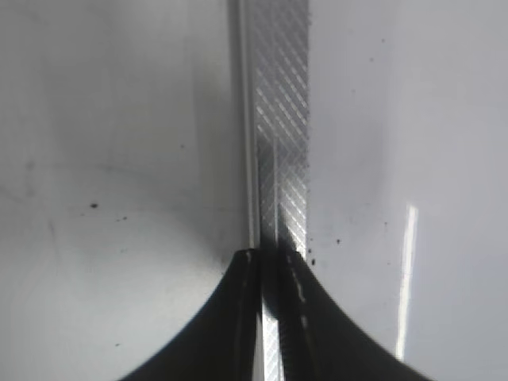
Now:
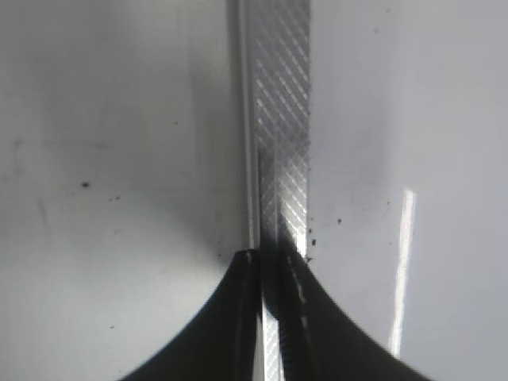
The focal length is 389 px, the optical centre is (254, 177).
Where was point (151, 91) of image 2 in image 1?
[156, 116]
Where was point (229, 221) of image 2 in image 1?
[231, 240]
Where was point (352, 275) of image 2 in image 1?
[351, 293]
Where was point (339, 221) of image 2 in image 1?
[338, 241]
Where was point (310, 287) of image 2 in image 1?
on the gripper
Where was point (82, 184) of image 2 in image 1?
[90, 205]
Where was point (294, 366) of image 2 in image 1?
on the gripper
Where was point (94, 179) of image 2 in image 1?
[102, 200]
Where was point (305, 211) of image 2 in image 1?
[304, 231]
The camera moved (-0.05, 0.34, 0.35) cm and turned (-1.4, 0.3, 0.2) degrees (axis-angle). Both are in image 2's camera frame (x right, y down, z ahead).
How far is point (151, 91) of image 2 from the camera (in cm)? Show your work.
In image 1: (156, 116)
Lens distortion: small
With the camera's turn undone = (156, 116) rotated by (1.4, -0.3, -0.2) degrees = (153, 106)
Disparity in y = 106 - 91 = 15 px
Pixels from centre = 106 - 177 = -71 px
Depth = (focal length · move down - pixels from centre · move ahead) / disparity = (389 · 0.34 - (-71) · 0.35) / 15 = (132.26 - (-24.85)) / 15 = 157.11 / 15 = 10.5 cm
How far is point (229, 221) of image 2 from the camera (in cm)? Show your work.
In image 1: (231, 240)
Lens distortion: small
With the camera's turn undone = (231, 240) rotated by (1.4, -0.3, -0.2) degrees = (229, 230)
Disparity in y = 230 - 221 = 9 px, too small to triangulate
Estimated depth ≈ 11.5 cm
